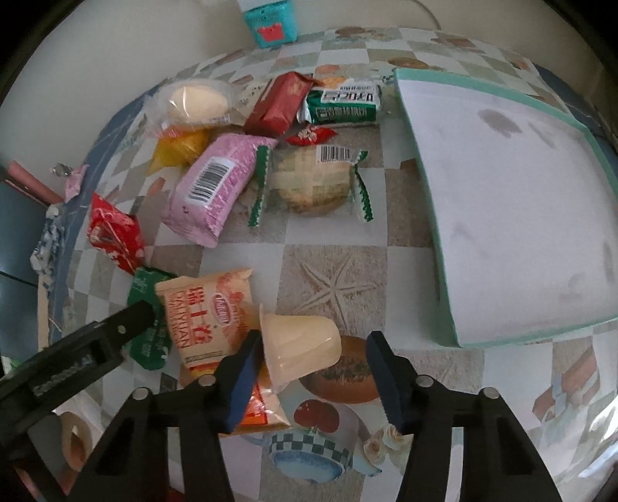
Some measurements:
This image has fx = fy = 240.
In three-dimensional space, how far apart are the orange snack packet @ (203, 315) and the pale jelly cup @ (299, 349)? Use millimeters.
Looks like 55 millimeters.
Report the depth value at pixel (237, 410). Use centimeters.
Around 6.9 centimeters.
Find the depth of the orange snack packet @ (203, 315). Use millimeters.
Around 116 millimeters.
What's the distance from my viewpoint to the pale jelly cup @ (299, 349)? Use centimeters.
Estimated at 10.2 centimeters.
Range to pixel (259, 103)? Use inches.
The depth is 6.2 inches.
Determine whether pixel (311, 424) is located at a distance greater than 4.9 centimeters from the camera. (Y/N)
Y
